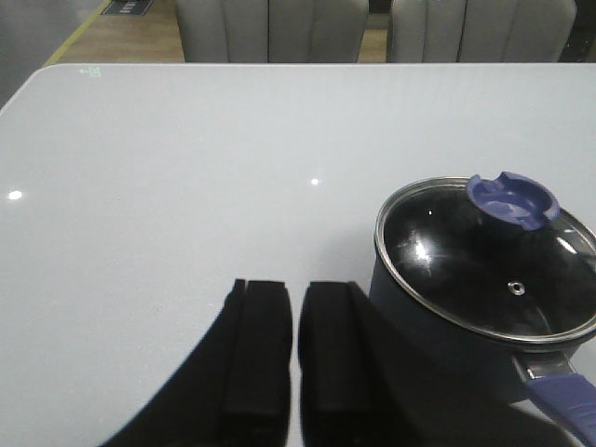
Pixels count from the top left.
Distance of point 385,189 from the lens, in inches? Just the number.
21.4
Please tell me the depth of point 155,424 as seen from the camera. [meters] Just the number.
0.065
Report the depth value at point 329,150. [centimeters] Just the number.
60.7
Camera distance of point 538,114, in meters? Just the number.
0.711
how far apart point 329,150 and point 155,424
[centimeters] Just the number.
55.5
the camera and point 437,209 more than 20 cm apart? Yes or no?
yes
